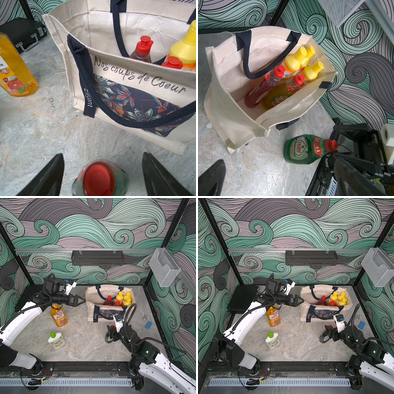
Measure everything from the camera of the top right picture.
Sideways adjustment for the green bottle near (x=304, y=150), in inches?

right: 3.2

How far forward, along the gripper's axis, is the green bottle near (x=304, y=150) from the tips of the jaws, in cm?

18.7

